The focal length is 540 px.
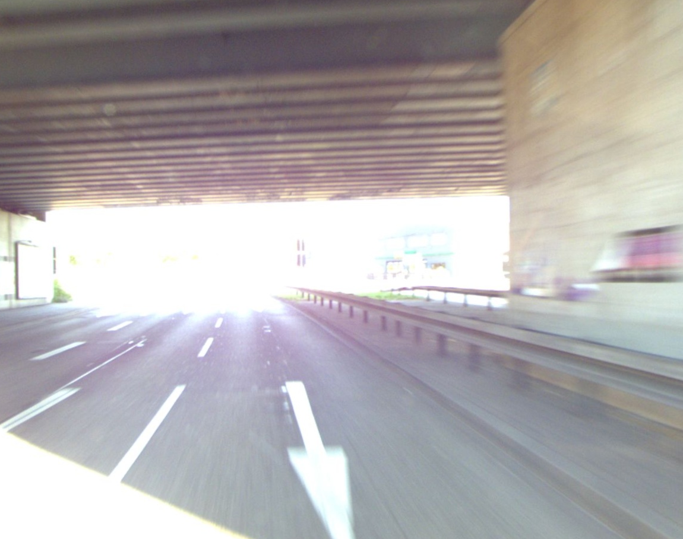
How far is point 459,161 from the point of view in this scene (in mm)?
17415

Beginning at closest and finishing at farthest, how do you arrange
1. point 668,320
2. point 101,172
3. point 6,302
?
point 668,320 < point 101,172 < point 6,302

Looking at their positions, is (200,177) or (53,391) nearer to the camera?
(53,391)

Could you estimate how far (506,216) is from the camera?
7.84m

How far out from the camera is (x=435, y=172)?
19194 millimetres

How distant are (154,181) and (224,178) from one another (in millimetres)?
2609

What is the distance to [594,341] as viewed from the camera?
233 inches

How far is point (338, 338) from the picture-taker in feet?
45.1

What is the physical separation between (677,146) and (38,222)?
28164 millimetres

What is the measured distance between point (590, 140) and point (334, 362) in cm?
591

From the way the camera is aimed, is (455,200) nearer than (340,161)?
No

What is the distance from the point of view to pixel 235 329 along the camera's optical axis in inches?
638

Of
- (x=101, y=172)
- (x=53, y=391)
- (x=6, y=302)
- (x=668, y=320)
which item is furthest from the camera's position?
(x=6, y=302)

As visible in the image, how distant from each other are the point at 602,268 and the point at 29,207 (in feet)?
84.4

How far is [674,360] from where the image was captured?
494 cm

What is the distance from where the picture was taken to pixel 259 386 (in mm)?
8221

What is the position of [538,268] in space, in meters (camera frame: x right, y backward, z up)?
(2.27, -6.98, 0.01)

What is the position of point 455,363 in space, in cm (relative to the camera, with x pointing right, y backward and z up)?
(175, -926, -156)

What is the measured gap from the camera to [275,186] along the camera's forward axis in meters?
21.2

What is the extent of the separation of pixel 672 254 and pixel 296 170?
554 inches

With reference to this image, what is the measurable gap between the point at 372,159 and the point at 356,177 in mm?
2598

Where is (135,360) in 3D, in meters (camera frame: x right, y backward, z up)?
(-4.32, -10.55, -1.87)

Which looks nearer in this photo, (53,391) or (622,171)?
(622,171)
